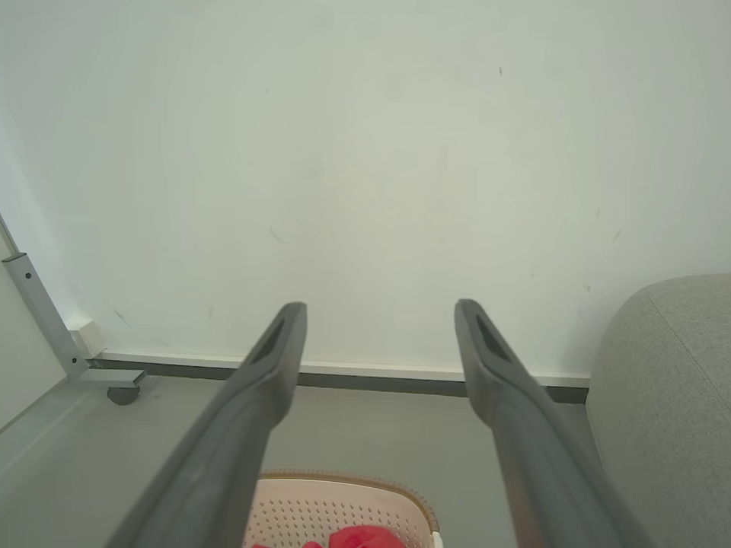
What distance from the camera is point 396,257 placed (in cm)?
65.0

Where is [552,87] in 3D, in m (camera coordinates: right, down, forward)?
(0.248, -0.248, 0.491)

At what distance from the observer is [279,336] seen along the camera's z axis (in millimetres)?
99

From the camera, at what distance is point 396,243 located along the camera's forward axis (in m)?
0.641

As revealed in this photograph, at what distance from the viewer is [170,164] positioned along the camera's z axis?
70.1 centimetres

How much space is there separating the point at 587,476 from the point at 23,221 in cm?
108.1

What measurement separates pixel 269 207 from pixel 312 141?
143 millimetres

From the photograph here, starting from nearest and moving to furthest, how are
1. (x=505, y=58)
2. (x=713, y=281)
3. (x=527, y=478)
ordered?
1. (x=527, y=478)
2. (x=713, y=281)
3. (x=505, y=58)

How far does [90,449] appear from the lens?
0.760 metres

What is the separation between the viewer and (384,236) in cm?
64.1

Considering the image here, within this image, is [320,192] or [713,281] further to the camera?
[320,192]

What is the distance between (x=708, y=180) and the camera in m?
0.474

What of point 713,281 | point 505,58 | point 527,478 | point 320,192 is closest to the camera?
point 527,478

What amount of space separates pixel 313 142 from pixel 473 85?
0.252 m

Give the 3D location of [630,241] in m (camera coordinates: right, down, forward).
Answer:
(0.398, -0.050, 0.533)

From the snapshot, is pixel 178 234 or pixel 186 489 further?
pixel 178 234

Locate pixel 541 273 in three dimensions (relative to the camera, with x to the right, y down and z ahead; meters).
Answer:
(0.287, -0.002, 0.591)

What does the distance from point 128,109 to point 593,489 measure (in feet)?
2.714

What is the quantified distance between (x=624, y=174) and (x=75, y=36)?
88.7 cm

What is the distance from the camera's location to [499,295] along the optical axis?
2.051ft

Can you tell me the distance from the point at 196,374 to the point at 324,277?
0.452 m

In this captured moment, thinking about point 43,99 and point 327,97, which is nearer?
point 327,97

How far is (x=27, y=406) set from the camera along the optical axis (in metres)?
0.768
